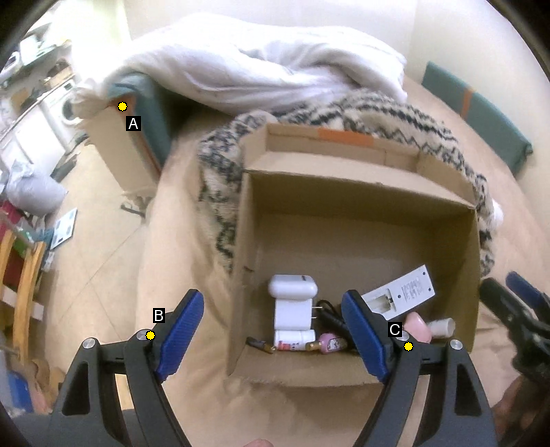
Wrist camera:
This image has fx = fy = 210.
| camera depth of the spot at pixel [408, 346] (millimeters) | 60 |
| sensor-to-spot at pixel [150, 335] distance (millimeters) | 69 |
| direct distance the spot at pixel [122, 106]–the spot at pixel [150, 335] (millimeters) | 430 |
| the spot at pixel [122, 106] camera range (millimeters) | 277 |
